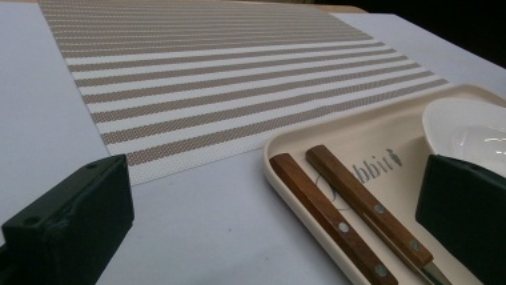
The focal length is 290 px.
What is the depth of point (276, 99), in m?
0.267
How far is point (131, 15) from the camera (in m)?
0.335
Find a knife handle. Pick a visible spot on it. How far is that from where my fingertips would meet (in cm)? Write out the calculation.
Where the fingertips would meet: pixel (269, 176), depth ≈ 11.2 cm
Knife handle: pixel (381, 221), depth ≈ 17.2 cm
Forward = object depth − fingertip depth = 17.2 − 11.2 = 6.0 cm
Right of the fingertips ≈ 7.3 cm
Down from the fingertips ≈ 3.1 cm
Straight-line distance = √(forward² + right² + down²) = √(6.0² + 7.3² + 3.1²) = 9.9 cm
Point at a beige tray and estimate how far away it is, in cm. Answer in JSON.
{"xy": [380, 131], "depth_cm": 26.3}
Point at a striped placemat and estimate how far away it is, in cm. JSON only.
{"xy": [201, 75], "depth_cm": 26.9}
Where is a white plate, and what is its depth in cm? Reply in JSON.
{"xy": [473, 129], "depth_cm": 25.5}
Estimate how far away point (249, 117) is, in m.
0.237
